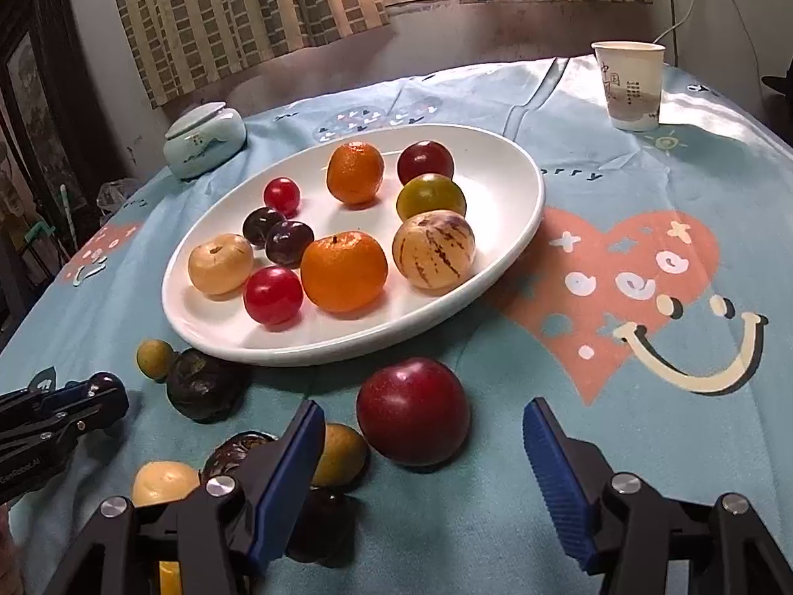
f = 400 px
If a box is put right beside the paper cup on its right-hand side in the picture, is it horizontally closer to the orange at (342,266) than the paper cup is?
a) yes b) no
b
As the camera sees it, on which side, right or left, is the yellow-green fruit at (342,462) free to be touched without a sideways swipe also catching the paper cup?
a) right b) left
b
Making a collage where they overlap and the real depth order is kept, which of the orange at (342,266) or the paper cup goes behind?
a) the paper cup b) the orange
a
Dragging both straight at the camera, does the orange at (342,266) reach it after the paper cup?
a) yes b) no
b
